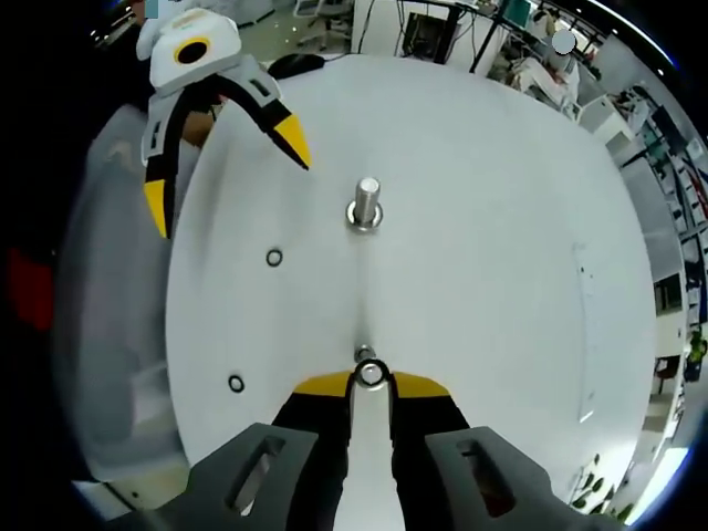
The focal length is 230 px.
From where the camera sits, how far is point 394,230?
238mm

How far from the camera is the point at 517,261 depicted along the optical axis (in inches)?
9.54

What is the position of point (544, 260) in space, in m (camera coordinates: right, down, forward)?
(0.248, -0.015, 0.247)

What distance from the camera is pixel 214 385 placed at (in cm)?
18.7

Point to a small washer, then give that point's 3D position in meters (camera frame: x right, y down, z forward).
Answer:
(373, 373), at (0.007, 0.059, 0.128)

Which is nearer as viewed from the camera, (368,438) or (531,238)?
(368,438)

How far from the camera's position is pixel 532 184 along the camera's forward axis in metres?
0.279

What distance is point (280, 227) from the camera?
0.758 ft

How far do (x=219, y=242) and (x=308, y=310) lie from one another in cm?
12.6

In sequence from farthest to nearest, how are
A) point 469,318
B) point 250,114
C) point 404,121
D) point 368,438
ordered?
point 404,121
point 469,318
point 368,438
point 250,114

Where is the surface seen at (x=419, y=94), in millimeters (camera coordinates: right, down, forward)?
(99, -299, 306)

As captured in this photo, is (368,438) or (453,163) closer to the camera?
(368,438)

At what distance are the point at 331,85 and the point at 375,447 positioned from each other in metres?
0.498

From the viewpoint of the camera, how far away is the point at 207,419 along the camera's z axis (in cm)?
17.5

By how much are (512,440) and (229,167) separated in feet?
1.640

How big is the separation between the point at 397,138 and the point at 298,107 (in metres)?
0.158

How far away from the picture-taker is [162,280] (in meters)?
0.218

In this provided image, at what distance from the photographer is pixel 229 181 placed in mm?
241
